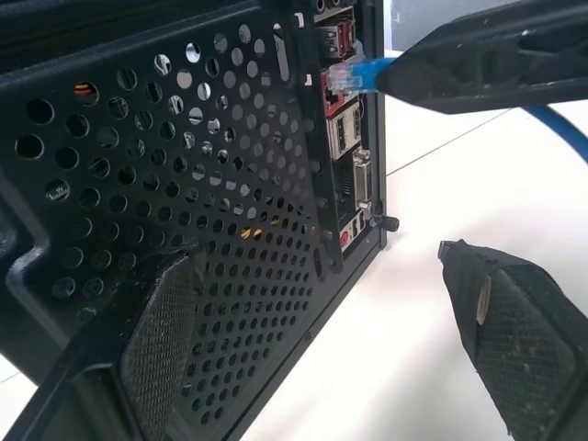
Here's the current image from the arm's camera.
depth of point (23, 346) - 0.09 m
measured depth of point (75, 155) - 0.08 m
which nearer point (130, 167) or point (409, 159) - Point (130, 167)
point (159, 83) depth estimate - 0.10 m
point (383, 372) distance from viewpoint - 0.18 m
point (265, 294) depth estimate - 0.16 m
